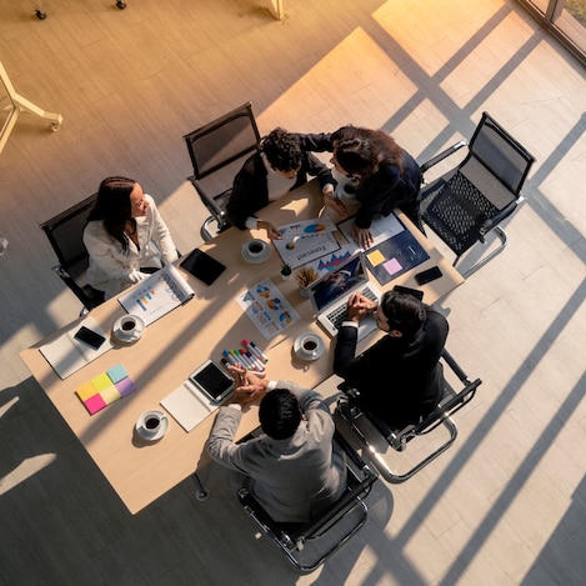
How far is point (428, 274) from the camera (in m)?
4.344
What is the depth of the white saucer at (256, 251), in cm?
428.5
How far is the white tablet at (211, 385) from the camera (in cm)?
393.6
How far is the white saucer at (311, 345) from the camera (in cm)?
407.8
